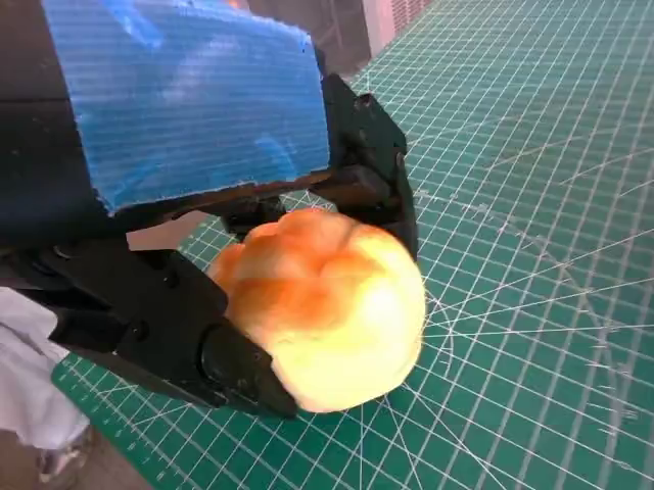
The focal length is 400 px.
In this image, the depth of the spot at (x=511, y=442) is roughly 128 mm.
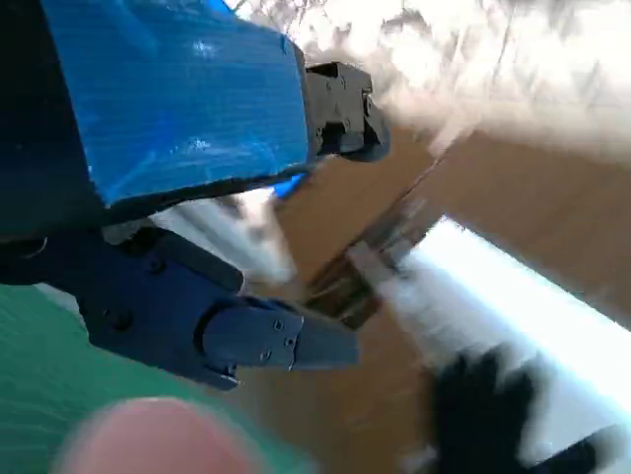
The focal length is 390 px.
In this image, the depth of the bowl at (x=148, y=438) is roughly 328 mm.
